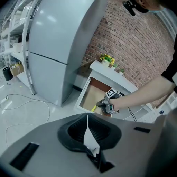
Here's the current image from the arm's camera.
Is the separation between the drawer at column 91, row 95 and the camera under 30 cm? Answer yes or no. -> no
So how far away from us is the surface at column 70, row 114 in this picture in cm? Digits only. -> 76.8
How far away does the surface at column 39, row 67 sit from the point where this was shot in cm? Digits only. -> 36.0
how far apart the drawer at column 91, row 95 and the tall grey cabinet at column 55, row 45
Report lengths in cm. Digits only. -> 51.1
What's the length of the vector from the surface at column 47, row 88 to the surface at column 111, row 73 in cm? Digits only. -> 74.4
How far away does the surface at column 132, row 81 sit from the point where this was shot in cm? Digits only. -> 88.4
